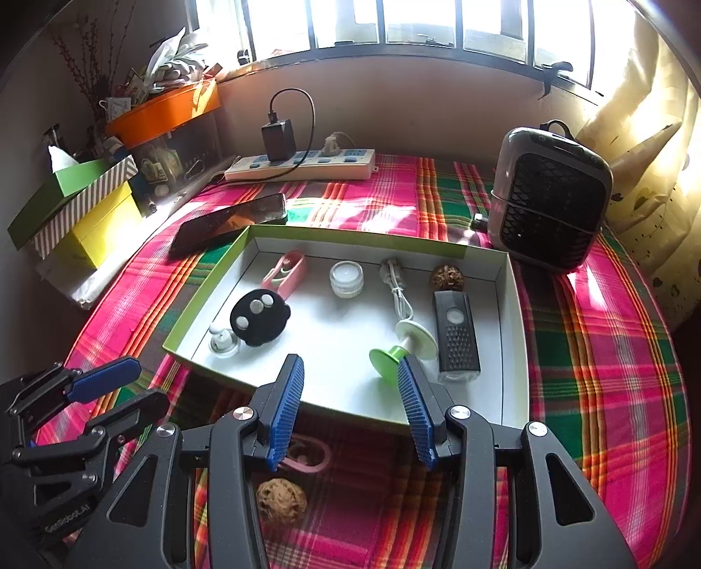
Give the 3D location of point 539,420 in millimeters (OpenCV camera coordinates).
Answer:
(132, 88, 137)

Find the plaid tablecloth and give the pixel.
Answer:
(592, 350)

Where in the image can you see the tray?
(515, 315)

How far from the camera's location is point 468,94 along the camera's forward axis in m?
0.350

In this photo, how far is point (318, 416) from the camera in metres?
0.155

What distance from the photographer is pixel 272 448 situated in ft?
0.221

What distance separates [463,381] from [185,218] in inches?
16.73

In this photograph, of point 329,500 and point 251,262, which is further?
point 251,262

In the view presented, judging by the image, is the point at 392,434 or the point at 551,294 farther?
the point at 551,294

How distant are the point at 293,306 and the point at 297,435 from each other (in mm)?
109

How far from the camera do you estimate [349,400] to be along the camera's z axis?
0.165m

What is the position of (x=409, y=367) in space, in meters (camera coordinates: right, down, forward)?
(0.025, 0.030, 0.105)

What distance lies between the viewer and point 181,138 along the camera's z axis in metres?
0.406

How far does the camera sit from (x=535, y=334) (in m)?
0.183

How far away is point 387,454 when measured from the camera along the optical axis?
0.462 feet

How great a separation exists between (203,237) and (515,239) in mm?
344

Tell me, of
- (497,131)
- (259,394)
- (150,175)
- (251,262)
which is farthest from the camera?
(150,175)

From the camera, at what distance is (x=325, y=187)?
362mm

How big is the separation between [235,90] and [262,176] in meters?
0.293
